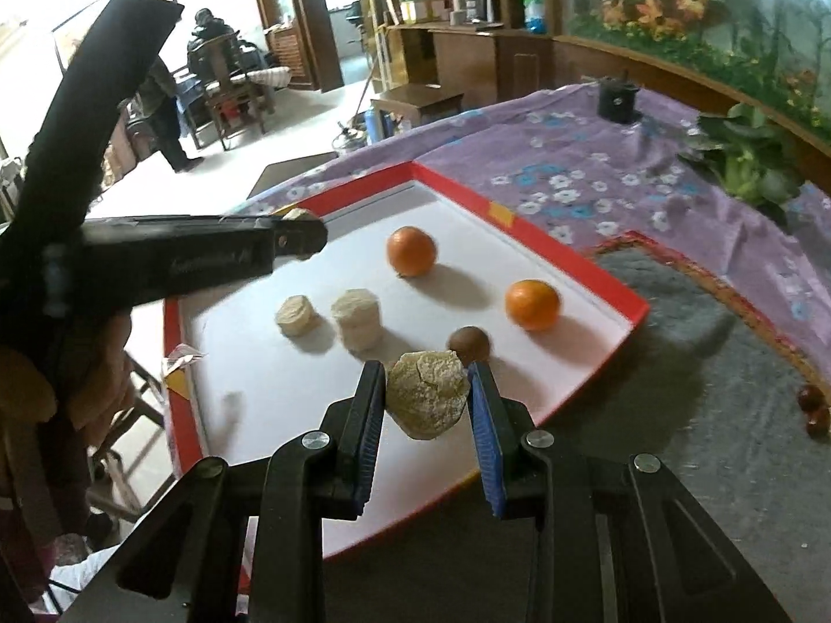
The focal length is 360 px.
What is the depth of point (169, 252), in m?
0.076
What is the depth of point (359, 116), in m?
2.214
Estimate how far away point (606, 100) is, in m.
0.430
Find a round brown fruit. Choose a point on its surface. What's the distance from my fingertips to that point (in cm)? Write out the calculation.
Where the fingertips would meet: at (422, 380), depth ~ 12.9 cm
Round brown fruit: at (411, 248), depth ~ 23.3 cm
Ahead = object depth - fingertip depth = 23.3 - 12.9 = 10.4 cm
Right of the fingertips ~ -0.7 cm
Down from the fingertips ~ -5.9 cm
Distance = sqrt(ahead**2 + right**2 + down**2) = sqrt(10.4**2 + (-0.7)**2 + (-5.9)**2) = 12.0 cm
